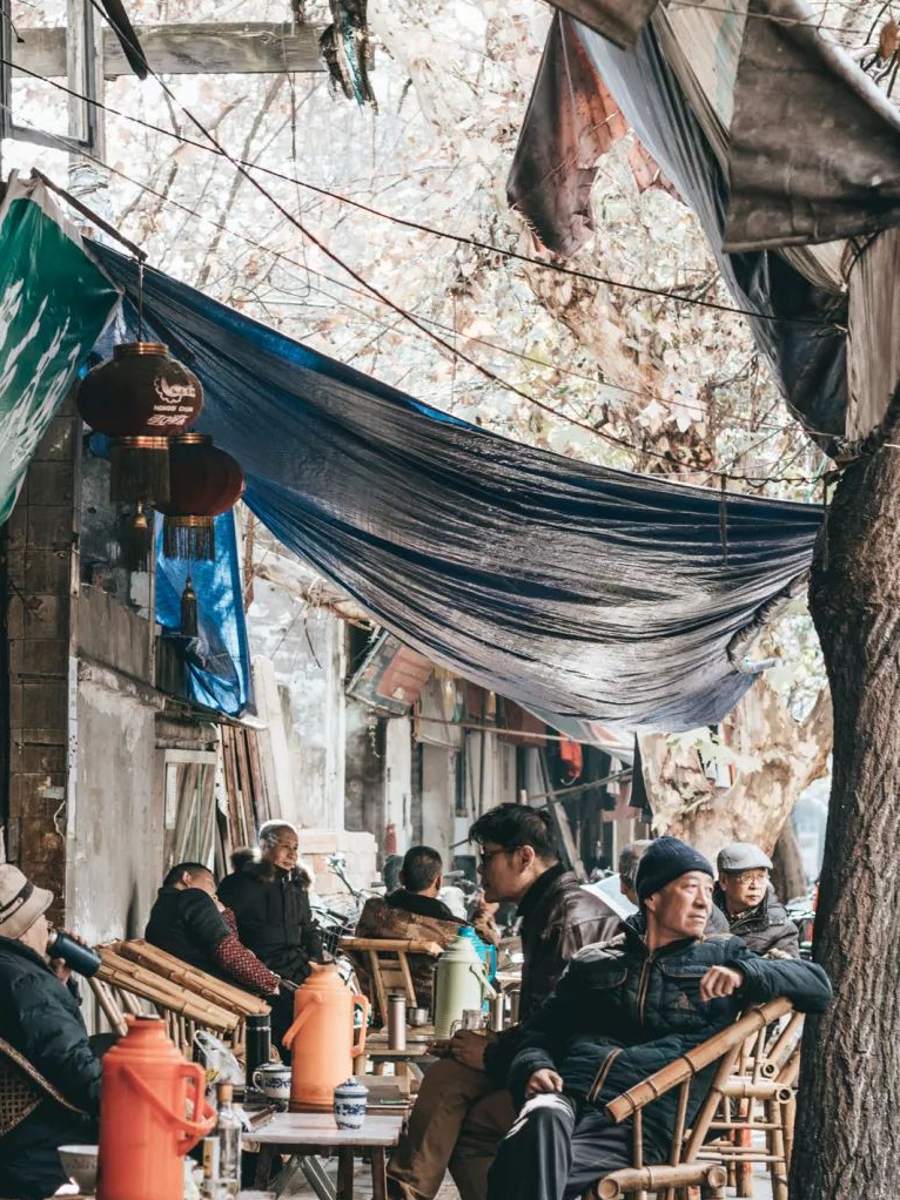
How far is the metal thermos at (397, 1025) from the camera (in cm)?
1078.9
